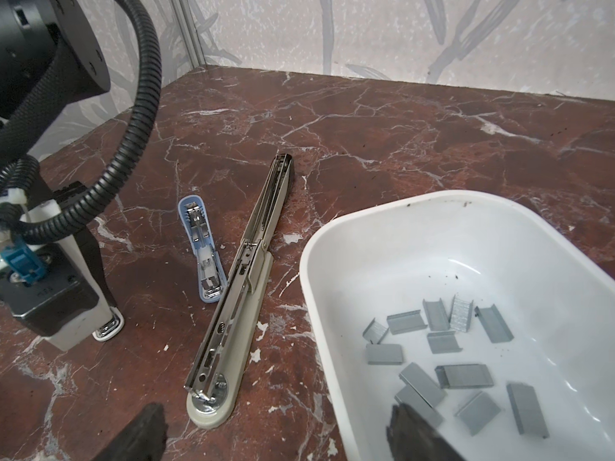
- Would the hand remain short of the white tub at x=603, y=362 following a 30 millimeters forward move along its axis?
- Yes
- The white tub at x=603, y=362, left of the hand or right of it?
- Right
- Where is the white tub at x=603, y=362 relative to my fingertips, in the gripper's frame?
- Right 190 millimeters, down 38 millimeters, forward 55 millimeters
